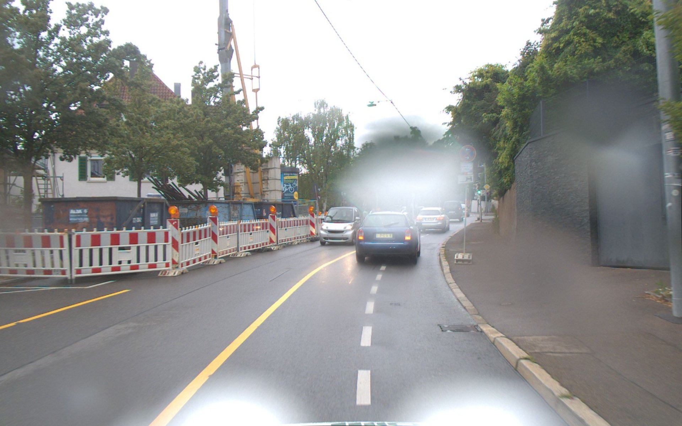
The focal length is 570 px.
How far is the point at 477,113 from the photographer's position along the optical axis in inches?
896

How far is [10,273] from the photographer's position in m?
12.1

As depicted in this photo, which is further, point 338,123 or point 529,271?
point 338,123

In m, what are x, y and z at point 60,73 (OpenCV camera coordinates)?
(-7.26, -3.30, 14.57)

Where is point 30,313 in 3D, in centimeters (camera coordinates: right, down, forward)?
(-466, 146, 846)

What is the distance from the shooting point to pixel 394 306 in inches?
358

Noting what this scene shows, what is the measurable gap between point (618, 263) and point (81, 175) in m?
33.2

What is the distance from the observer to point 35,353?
615 cm

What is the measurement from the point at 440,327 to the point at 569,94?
40.8 ft

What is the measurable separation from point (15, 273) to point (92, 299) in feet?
11.8

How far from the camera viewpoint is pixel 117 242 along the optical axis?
12531mm

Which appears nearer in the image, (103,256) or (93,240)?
(93,240)

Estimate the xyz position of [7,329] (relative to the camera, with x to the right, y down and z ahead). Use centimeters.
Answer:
(-441, 149, 746)

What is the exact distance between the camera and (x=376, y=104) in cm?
3340

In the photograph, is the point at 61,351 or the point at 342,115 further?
the point at 342,115

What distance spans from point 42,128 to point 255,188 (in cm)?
1973

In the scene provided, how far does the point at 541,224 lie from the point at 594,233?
2141 millimetres

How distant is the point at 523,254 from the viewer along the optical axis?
16.0m

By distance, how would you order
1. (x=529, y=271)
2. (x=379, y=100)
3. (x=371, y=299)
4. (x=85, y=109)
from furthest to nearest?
(x=379, y=100)
(x=85, y=109)
(x=529, y=271)
(x=371, y=299)

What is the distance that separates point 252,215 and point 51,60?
872 cm

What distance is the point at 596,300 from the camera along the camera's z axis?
27.1ft

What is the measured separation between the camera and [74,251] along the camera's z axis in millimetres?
12028

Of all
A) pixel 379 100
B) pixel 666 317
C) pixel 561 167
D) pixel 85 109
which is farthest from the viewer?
pixel 379 100
